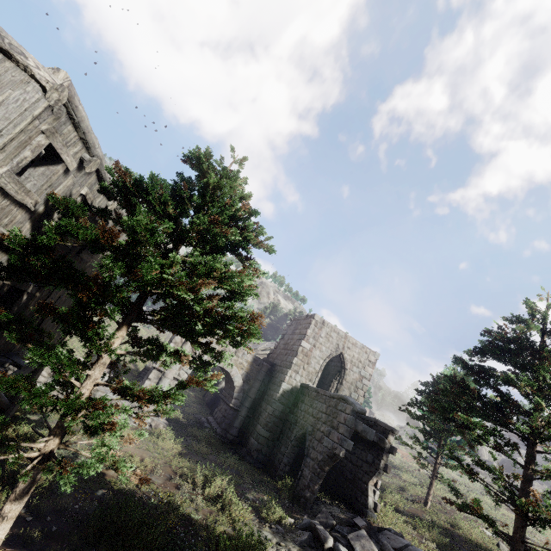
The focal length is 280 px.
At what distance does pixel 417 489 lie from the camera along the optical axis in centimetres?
1938

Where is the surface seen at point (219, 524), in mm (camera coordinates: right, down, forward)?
(-1764, 7916, 8750)

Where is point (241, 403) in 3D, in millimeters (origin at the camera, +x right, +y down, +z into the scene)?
(-2326, 8745, 18844)

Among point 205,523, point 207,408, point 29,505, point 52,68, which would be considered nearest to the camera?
point 52,68

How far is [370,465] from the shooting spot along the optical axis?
547 inches

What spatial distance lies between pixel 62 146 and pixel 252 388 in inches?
680

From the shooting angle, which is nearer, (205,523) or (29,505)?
(29,505)

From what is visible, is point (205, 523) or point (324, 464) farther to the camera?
point (324, 464)

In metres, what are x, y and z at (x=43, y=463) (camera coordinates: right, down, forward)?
(-4.63, 3.75, 5.50)

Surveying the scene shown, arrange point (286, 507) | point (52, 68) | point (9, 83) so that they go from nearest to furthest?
point (9, 83), point (52, 68), point (286, 507)

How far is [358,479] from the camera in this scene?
14.0 meters

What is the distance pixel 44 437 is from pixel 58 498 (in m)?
3.19

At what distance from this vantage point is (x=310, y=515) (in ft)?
36.9

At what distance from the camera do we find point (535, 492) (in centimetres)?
739

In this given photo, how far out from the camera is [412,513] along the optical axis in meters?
15.6

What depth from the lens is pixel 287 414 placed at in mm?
17016

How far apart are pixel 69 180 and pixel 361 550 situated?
13.3m

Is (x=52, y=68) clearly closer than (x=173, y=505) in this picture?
Yes

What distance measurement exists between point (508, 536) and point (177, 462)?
41.0 ft

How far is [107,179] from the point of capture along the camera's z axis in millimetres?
7934

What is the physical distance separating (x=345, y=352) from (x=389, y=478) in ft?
36.4

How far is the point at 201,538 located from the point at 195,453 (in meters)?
6.73

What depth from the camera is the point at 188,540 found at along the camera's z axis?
759cm
